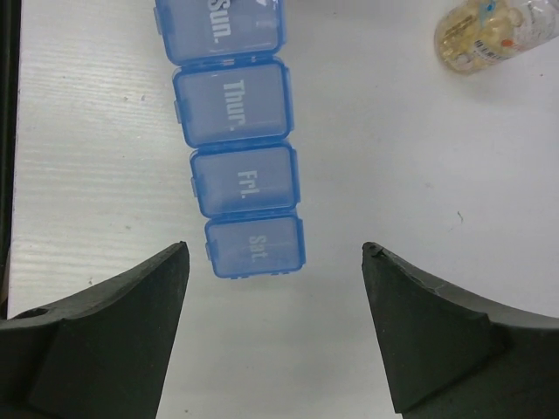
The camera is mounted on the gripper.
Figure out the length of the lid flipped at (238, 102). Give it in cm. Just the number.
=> 3.8
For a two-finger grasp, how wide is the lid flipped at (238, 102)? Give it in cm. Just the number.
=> 2.4
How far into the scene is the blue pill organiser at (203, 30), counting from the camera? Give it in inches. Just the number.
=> 4.1
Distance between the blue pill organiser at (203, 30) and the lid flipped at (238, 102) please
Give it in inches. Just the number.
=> 0.9
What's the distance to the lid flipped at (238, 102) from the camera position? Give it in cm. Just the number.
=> 11.4
